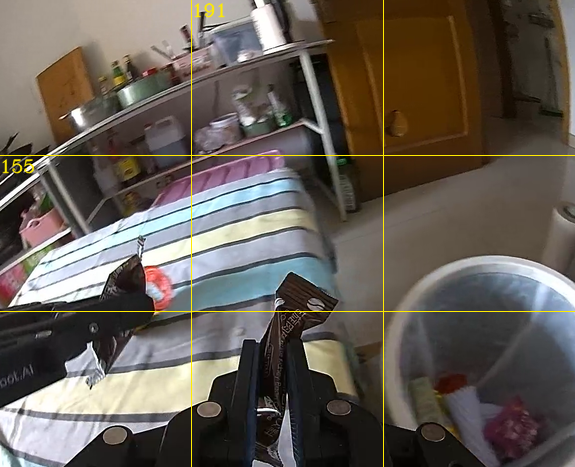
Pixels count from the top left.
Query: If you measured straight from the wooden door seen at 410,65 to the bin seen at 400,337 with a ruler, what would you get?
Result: 125.2 cm
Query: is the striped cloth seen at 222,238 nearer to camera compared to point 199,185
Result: Yes
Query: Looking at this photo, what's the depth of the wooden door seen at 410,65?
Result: 108.6 cm
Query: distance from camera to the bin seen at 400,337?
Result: 23.9 cm
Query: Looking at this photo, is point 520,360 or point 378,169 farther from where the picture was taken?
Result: Point 378,169
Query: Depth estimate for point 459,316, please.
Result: 30.6 cm
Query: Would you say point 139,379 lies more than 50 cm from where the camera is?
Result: No
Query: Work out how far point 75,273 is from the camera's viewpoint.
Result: 42.1 cm
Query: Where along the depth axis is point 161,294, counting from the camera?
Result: 28.3 cm
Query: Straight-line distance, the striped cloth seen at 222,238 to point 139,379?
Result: 19.8 cm
